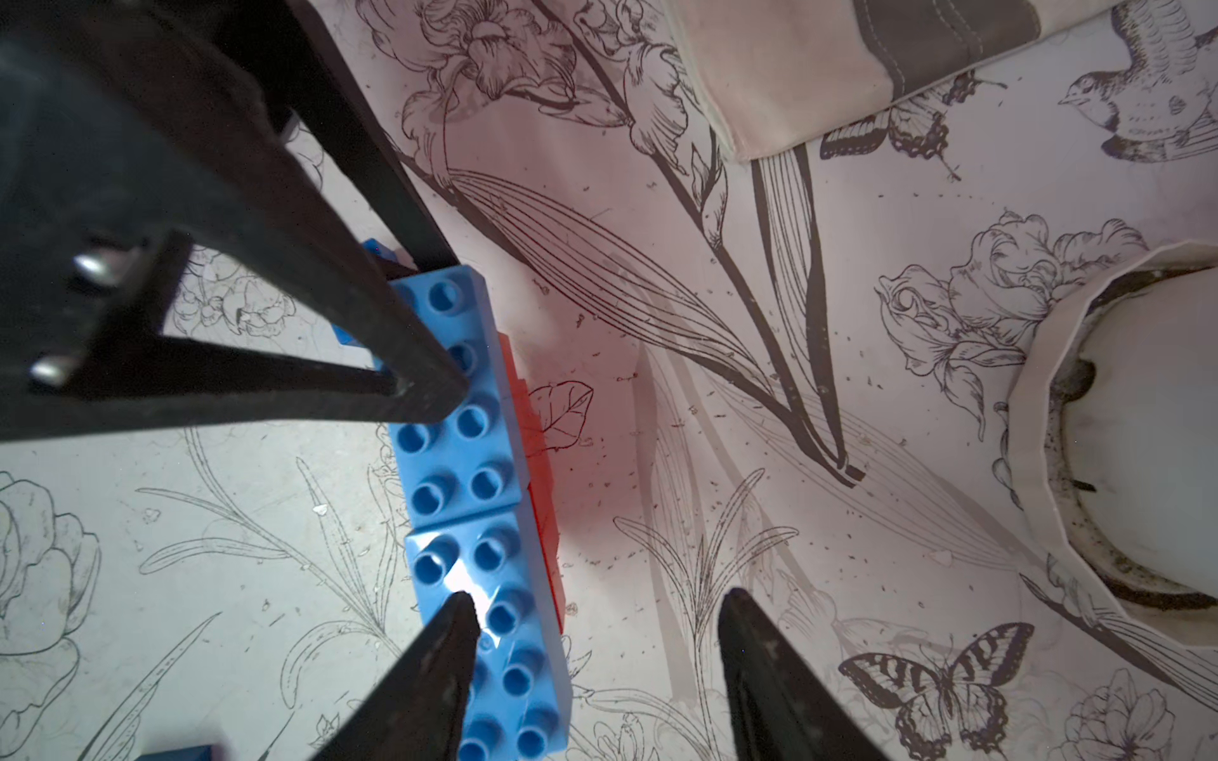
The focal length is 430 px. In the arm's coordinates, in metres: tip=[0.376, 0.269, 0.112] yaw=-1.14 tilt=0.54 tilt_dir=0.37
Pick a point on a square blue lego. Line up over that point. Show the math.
Square blue lego: pixel (479, 556)
Going straight down, the gripper lands at: (594, 507)
Error right in the image ~ -0.031 m
Error up in the image ~ 0.007 m, after correcting for the viewing angle (in raw pixels, the point is below the landing spot)
Image right, in the arm's axes = (cos(yaw), sin(yaw)) = (cos(-1.14), sin(-1.14)) = (0.418, -0.909)
Image up, in the arm's axes = (-sin(yaw), cos(yaw)) = (0.909, 0.418)
Move = error right * image right + error up * image up = -0.031 * (0.418, -0.909) + 0.007 * (0.909, 0.418) = (-0.007, 0.031) m
Goal = tip + move = (0.376, 0.269) + (-0.007, 0.031) = (0.369, 0.300) m
Distance to move = sqrt((-0.007)**2 + 0.031**2) = 0.032 m
Lined up already (within 0.02 m)? 0.032 >= 0.02, so no
